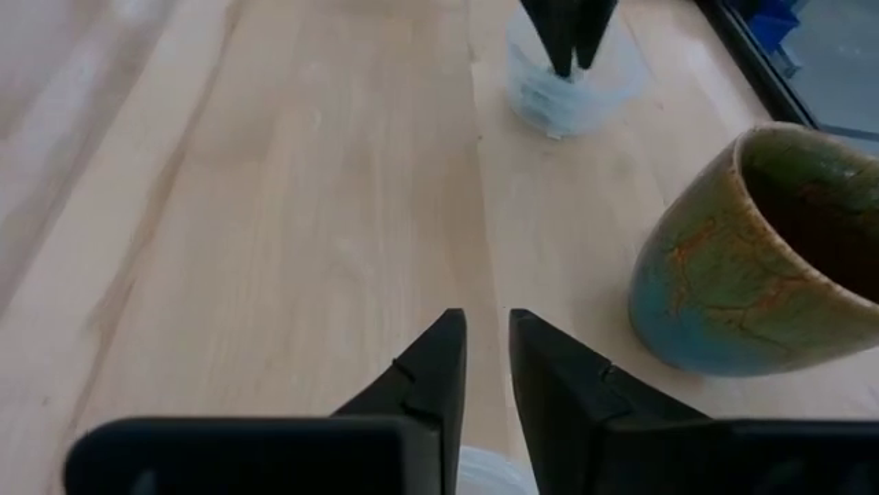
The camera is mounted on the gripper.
the brown-green mug at pixel (756, 293) side relative to gripper (left/right): right
range to the brown-green mug at pixel (756, 293): 172 millimeters
